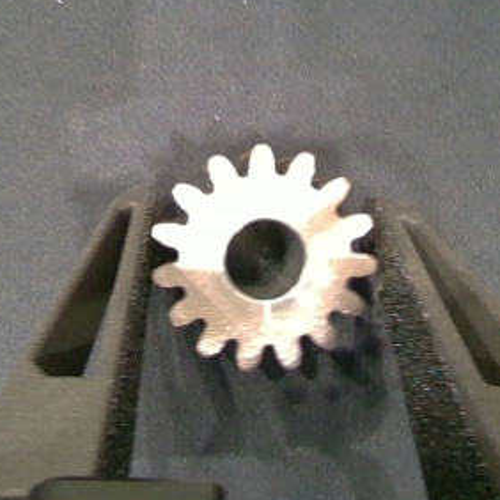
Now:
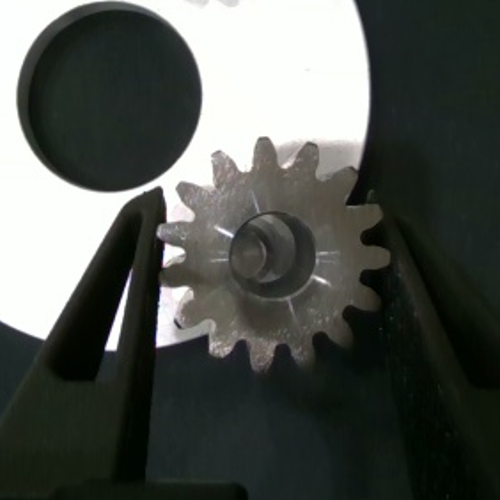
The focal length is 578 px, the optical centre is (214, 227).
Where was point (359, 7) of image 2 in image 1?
out of view
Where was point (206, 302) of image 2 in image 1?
moved
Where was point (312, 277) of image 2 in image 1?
moved
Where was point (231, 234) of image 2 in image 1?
moved
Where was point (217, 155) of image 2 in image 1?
moved
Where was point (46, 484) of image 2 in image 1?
on the gripper
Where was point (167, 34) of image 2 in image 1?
out of view
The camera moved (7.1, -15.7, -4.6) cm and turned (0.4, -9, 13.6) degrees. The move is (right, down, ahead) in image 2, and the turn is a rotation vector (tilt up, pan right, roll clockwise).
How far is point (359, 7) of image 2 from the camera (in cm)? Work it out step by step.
In image 1: out of view, so can't triangulate
Depth by eye: about 15.3 cm
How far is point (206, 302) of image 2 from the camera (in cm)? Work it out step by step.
In image 1: it moved, so can't triangulate
Depth by eye: about 10.5 cm
